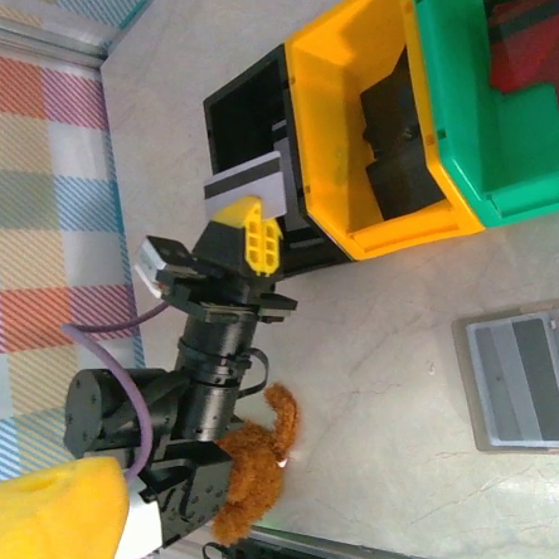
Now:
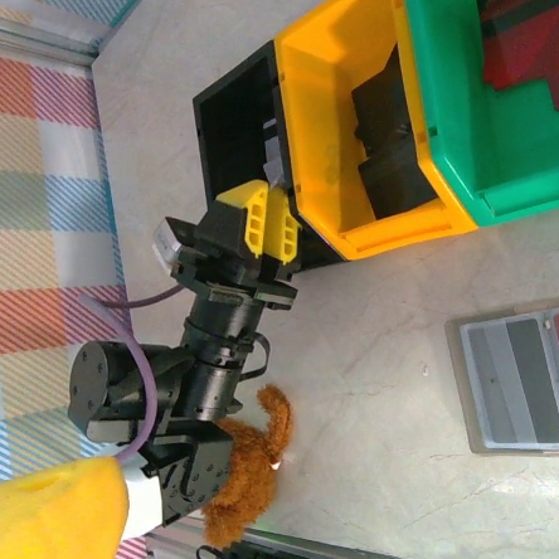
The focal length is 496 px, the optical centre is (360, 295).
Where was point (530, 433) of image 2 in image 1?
[535, 431]
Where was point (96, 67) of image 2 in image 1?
[105, 69]
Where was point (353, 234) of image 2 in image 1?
[361, 235]
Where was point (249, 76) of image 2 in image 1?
[260, 78]
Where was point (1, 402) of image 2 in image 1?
[10, 399]
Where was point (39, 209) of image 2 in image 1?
[48, 209]
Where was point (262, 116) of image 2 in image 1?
[272, 117]
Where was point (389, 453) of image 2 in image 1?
[395, 451]
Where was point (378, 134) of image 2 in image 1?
[386, 136]
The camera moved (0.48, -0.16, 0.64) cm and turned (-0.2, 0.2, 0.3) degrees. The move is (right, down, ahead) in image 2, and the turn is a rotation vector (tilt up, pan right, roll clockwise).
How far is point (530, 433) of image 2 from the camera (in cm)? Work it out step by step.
Match in image 1: (535, 431)
Lens distortion: small
With the camera's turn undone = (535, 431) rotated by (0.2, -0.2, -0.3) degrees = (534, 428)
Disparity in y = 428 − 433 = -5 px, too small to triangulate
Estimated depth ≈ 34.5 cm
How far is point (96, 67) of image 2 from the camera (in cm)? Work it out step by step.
Match in image 1: (105, 69)
Lens distortion: small
With the camera's turn undone = (105, 69) rotated by (0.2, -0.2, -0.3) degrees = (101, 68)
Disparity in x = 101 − 96 = 5 px, too small to triangulate
Estimated depth ≈ 77.2 cm
